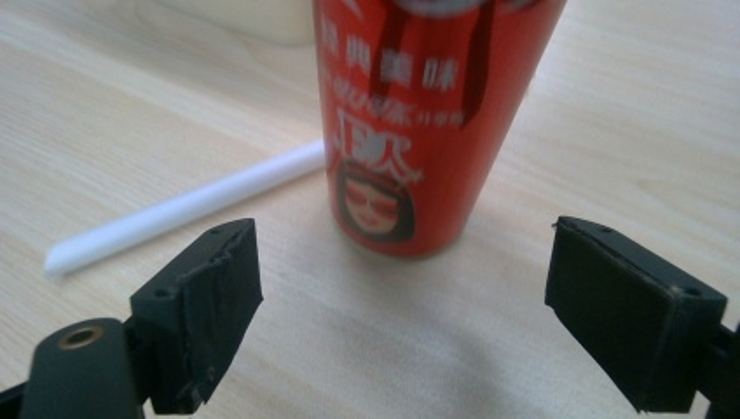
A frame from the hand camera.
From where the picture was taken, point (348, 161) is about 10.9 cm away.
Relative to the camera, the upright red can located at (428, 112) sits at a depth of 8.6 cm.
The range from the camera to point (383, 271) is 14.2 cm.
